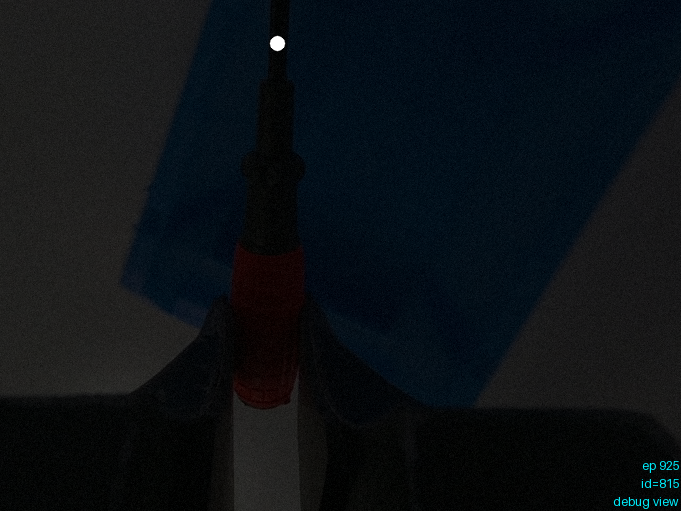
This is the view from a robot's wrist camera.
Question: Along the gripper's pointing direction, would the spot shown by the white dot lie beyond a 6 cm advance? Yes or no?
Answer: No

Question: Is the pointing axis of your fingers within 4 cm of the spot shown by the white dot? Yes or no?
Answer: No

